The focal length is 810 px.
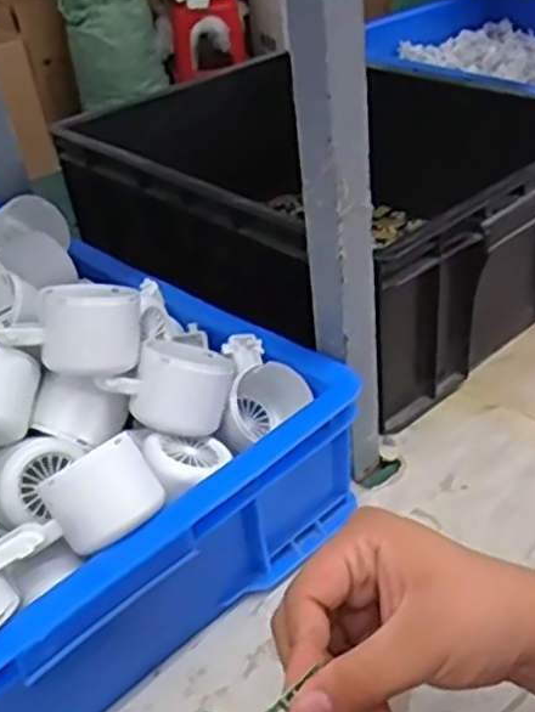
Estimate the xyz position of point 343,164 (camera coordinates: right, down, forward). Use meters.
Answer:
(0.043, -0.108, 0.465)

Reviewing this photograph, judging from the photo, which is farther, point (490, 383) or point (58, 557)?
point (490, 383)

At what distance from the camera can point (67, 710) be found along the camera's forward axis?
0.467 metres

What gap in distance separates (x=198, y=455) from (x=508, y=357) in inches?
14.52

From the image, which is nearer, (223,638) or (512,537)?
(223,638)

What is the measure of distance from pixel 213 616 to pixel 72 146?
509mm

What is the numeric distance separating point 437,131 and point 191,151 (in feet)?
0.899

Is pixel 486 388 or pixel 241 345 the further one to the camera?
pixel 486 388

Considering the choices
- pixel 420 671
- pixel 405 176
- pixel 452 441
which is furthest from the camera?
pixel 405 176

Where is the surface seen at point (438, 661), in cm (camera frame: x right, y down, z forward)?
(7.0, 12.5, 32.5)

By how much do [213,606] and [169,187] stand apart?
1.213ft

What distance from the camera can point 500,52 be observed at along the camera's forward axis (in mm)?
1359

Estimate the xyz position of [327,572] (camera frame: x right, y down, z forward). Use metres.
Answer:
(0.027, 0.096, 0.353)

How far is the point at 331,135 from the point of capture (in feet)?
1.489

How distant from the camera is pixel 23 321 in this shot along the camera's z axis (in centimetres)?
48.6

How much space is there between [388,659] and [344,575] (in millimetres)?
42

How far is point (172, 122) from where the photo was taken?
909 millimetres

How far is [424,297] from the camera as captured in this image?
62.9cm

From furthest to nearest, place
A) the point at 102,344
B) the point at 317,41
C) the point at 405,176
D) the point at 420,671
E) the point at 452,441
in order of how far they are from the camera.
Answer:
the point at 405,176 → the point at 452,441 → the point at 102,344 → the point at 317,41 → the point at 420,671

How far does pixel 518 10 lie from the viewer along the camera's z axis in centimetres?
133.4

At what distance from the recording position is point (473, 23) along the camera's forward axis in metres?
1.389

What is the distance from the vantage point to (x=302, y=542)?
21.72 inches

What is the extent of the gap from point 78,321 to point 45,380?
5.2cm
